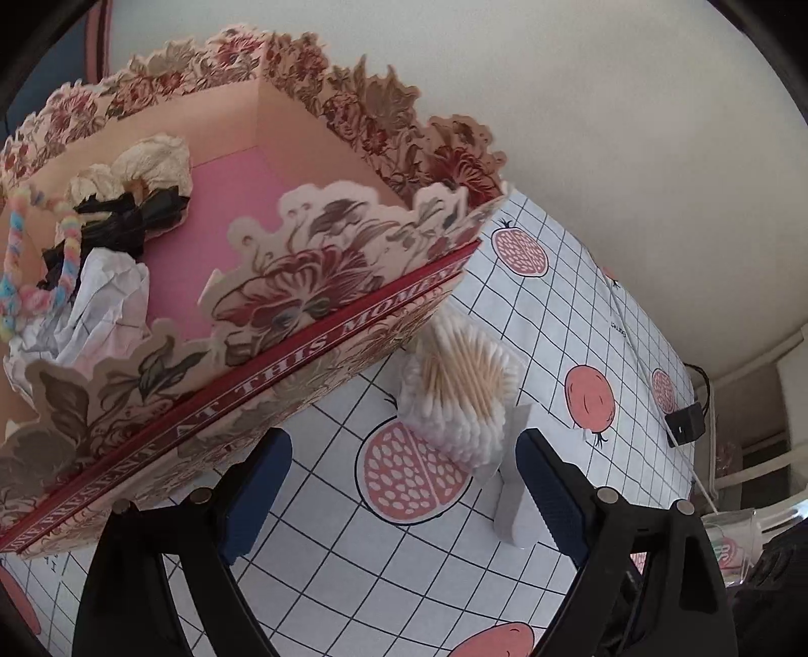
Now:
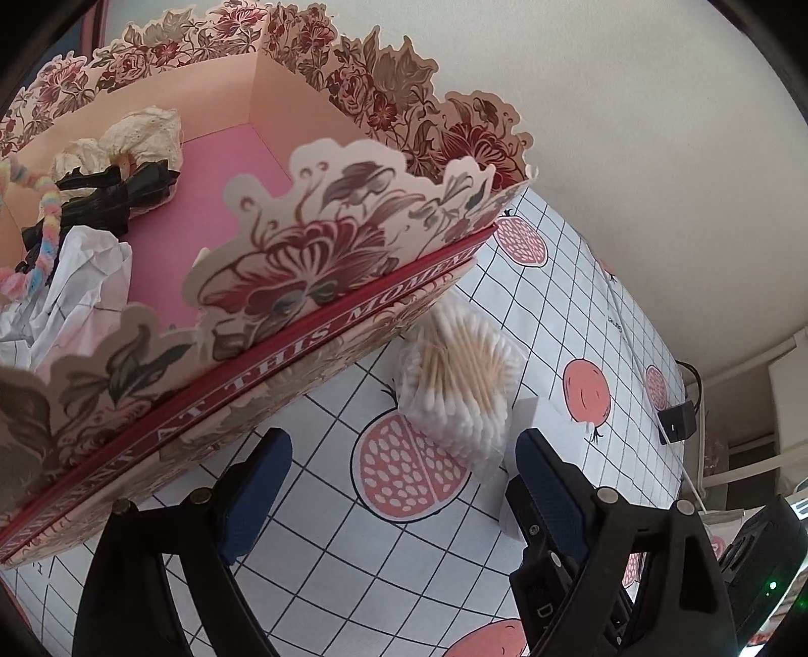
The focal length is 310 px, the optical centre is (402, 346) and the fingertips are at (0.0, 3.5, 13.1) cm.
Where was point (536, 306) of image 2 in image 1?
[536, 315]
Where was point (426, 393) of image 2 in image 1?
[424, 401]
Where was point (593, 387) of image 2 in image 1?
[596, 392]
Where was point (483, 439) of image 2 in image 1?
[481, 444]
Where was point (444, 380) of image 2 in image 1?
[442, 388]
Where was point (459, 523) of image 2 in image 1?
[461, 526]
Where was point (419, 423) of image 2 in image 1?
[419, 430]
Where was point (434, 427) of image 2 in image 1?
[433, 433]
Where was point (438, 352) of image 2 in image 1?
[437, 362]
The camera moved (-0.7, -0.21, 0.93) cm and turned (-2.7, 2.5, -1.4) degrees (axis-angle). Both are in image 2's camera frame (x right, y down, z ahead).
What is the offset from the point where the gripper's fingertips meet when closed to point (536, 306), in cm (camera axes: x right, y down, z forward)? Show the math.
In image 1: (536, 315)
Lens distortion: small
Without the rotation = (536, 315) rotated by (2.7, -2.5, 1.4) degrees = (522, 304)
Shift in x = 522 - 536 = -14 px
Pixels from centre = 522 - 402 = 120 px
Depth = (focal length · move right - pixels from centre · move ahead) / shift = (310 · (-0.7) - 120 · 0.93) / (-14) = (-217 - 111.6) / (-14) = -328.6 / (-14) = 23.5 cm
Right of the camera ≈ 10.9 cm
Down from the camera ≈ -3.3 cm
From the fingertips = (right, down, depth) - fingertips = (10.9, -3.3, 23.5) - (0.0, 3.5, 13.1) = (10.9, -6.8, 10.4) cm
Between the fingers? no
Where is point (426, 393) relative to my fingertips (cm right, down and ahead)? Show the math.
In image 1: (424, 401)
Lens distortion: small
Without the rotation = (424, 401) rotated by (2.7, -2.5, 1.4) degrees = (409, 386)
Shift in x = 409 - 426 = -17 px
Pixels from centre = 409 - 402 = 7 px
Depth = (focal length · move right - pixels from centre · move ahead) / shift = (310 · (-0.7) - 7 · 0.93) / (-17) = (-217 - 6.51) / (-17) = -223.51 / (-17) = 13.1 cm
Right of the camera = (x - centre x) · depth / focal length = (426 - 402) · 13.1 / 310 = 1.0 cm
Down from the camera = (y - centre y) · depth / focal length = (393 - 346) · 13.1 / 310 = 2.0 cm
From the fingertips = (right, down, depth) - fingertips = (1.0, 2.0, 13.1) - (0.0, 3.5, 13.1) = (1.0, -1.5, 0.0) cm
Between the fingers? maybe
